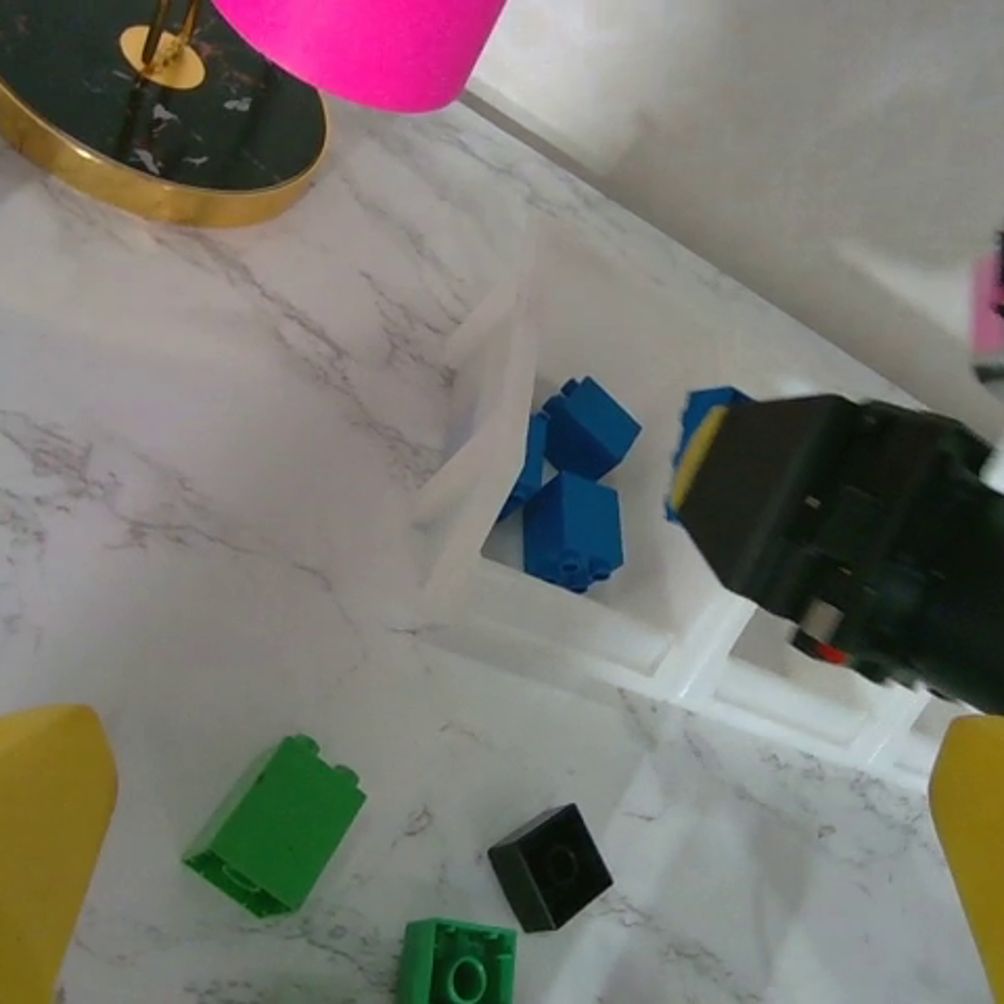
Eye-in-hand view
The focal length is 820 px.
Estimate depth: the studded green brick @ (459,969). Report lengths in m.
0.258 m.
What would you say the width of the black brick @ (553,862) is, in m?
0.037 m.
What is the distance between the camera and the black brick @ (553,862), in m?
0.289 m.
